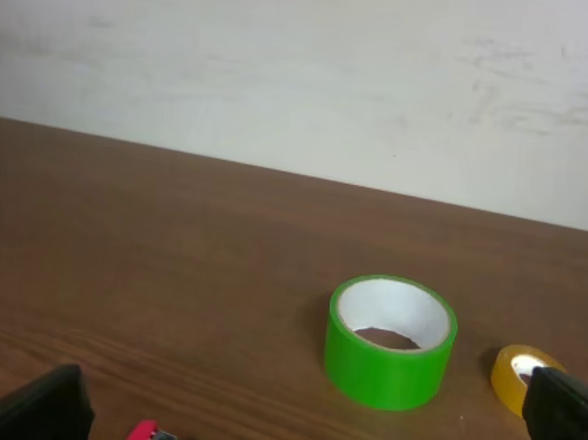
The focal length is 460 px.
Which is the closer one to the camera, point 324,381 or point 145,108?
point 324,381

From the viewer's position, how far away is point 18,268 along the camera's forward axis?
16.58 inches

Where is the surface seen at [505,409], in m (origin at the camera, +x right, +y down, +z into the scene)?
(0.148, 0.132, 0.309)

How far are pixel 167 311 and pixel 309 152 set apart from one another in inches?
13.37

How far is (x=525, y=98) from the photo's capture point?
52.5 centimetres

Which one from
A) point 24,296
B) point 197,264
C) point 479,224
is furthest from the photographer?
point 479,224

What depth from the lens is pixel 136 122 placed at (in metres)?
0.718

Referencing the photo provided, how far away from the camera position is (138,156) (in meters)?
0.686

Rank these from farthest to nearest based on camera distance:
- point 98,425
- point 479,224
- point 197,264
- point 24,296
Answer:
point 479,224, point 197,264, point 24,296, point 98,425

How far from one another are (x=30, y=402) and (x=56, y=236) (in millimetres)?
445

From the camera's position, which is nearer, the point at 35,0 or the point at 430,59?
the point at 430,59

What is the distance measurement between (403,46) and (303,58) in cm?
12.8

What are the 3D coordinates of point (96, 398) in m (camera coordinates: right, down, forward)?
(-0.129, 0.117, 0.301)

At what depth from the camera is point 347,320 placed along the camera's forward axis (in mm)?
358

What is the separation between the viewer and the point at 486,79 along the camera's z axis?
530mm

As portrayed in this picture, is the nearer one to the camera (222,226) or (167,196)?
(222,226)

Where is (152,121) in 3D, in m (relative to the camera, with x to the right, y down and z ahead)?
(-0.217, -0.152, 0.708)

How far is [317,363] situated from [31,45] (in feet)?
2.245

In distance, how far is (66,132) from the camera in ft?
2.485

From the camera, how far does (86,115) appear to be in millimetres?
743

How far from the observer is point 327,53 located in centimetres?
57.8

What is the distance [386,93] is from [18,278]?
0.451m

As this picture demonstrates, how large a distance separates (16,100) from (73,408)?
842 mm
